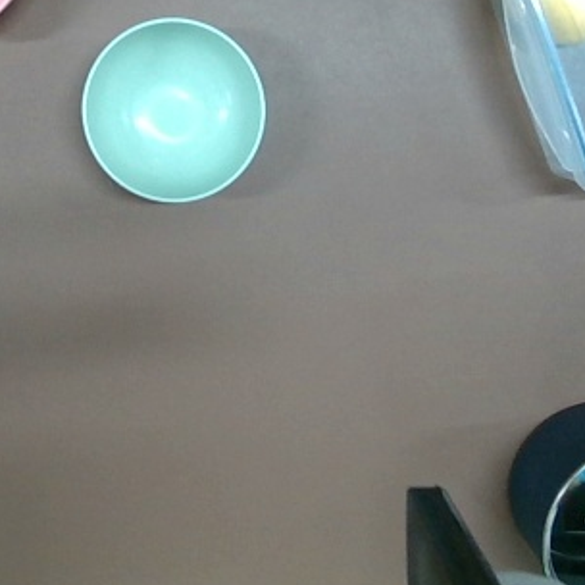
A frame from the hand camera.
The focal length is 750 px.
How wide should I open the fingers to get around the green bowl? 137 mm
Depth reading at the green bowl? 588 mm
